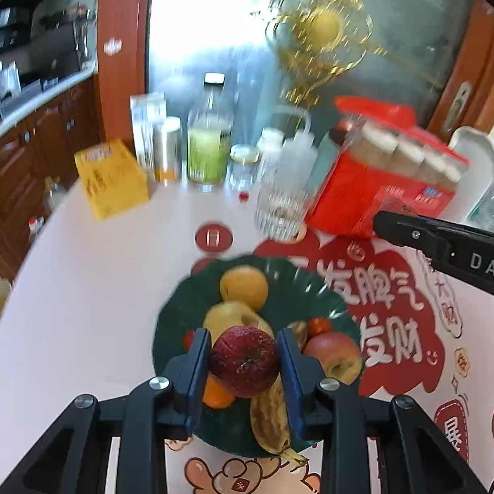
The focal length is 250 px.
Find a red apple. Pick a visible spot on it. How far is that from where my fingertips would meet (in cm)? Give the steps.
Where the fingertips would meet: pixel (239, 338), depth ≈ 13.1 cm
Red apple: pixel (244, 360), depth ≈ 10.1 cm
Ahead = object depth − fingertip depth = 10.1 − 13.1 = -3.0 cm
Right of the fingertips ≈ 0.2 cm
Down from the fingertips ≈ 0.2 cm
Distance = √(ahead² + right² + down²) = √((-3.0)² + 0.2² + 0.2²) = 3.0 cm
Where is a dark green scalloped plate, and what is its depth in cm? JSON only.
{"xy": [299, 295], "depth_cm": 32.1}
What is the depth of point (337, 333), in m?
0.253
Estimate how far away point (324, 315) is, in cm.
30.9
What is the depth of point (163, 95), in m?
0.374
